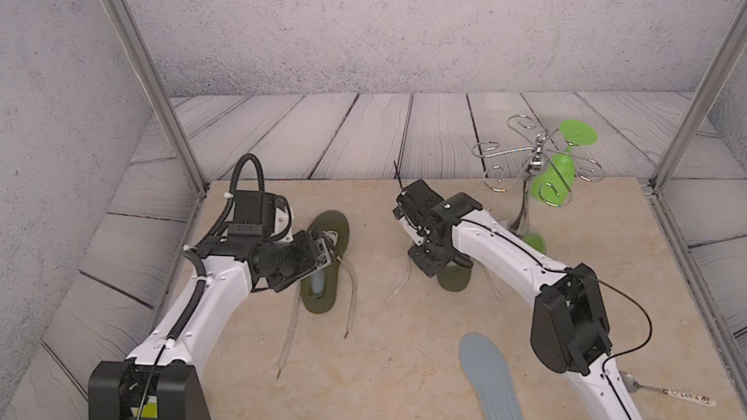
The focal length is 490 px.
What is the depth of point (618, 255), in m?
1.089
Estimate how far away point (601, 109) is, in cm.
111.4
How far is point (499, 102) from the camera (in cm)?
110.5
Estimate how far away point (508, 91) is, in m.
1.079
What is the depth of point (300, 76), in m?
1.053
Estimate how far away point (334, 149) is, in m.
1.196
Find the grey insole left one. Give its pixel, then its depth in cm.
(488, 372), 92.2 cm
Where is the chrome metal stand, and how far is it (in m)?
(530, 153), 0.883 m
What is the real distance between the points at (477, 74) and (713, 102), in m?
0.520
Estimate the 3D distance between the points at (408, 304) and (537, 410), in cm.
31.7
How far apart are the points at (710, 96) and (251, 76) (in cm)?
99.5
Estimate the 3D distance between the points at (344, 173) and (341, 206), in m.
0.103
